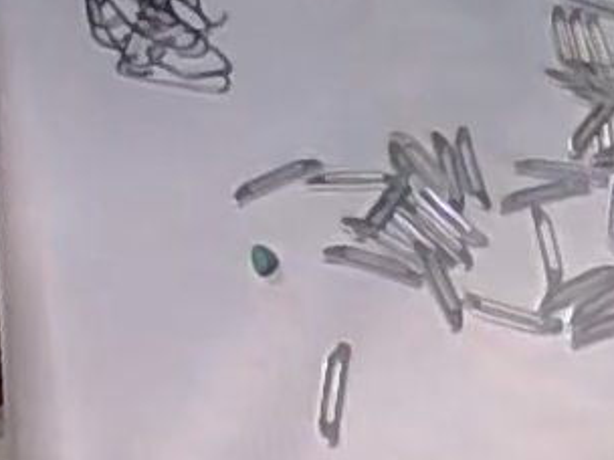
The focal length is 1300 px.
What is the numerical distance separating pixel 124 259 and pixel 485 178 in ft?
0.427

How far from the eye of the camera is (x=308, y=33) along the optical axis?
50.8cm

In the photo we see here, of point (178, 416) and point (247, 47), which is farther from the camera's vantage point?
point (247, 47)

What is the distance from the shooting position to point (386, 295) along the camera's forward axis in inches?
17.29

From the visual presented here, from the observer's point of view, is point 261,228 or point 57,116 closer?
point 261,228

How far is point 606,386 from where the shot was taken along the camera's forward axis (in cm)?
41.2

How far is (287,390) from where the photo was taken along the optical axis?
420 mm

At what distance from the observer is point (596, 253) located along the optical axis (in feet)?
1.451

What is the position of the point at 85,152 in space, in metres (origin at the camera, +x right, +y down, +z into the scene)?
(-0.082, -0.029, 0.493)

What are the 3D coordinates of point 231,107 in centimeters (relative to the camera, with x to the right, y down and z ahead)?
(-2.8, -4.6, 48.8)

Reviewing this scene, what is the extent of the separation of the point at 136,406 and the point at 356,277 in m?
0.083

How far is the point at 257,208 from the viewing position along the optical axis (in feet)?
1.505

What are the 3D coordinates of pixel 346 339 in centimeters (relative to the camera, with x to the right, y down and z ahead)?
(1.3, 3.6, 42.9)

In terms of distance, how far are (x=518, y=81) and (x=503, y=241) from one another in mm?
73

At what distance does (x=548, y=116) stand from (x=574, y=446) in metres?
0.133

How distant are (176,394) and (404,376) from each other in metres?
0.074

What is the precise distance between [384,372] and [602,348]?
0.072 metres

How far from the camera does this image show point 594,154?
0.469m

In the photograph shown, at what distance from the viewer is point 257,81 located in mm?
496

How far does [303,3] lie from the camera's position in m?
0.519
